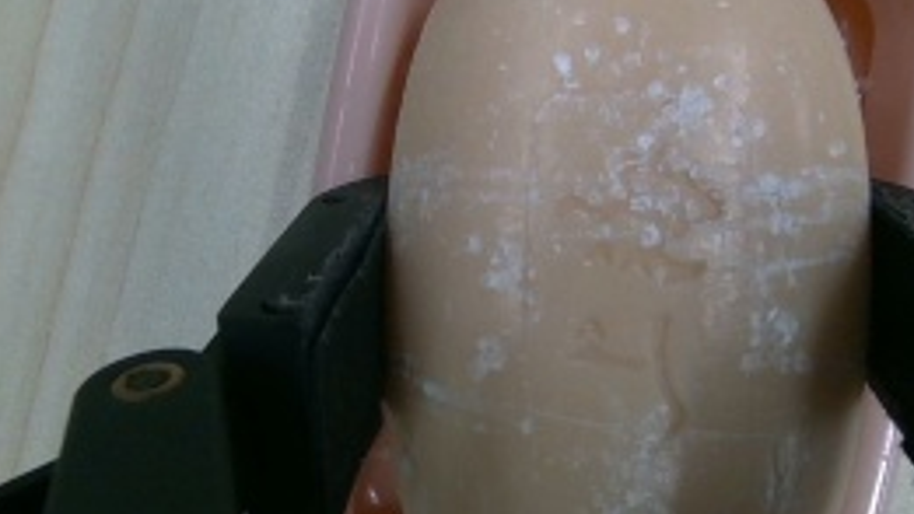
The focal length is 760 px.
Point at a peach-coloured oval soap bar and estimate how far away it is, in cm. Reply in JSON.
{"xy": [628, 194], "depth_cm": 7.5}
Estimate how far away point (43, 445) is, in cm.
13.6
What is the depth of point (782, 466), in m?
0.08
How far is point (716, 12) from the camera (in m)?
0.08
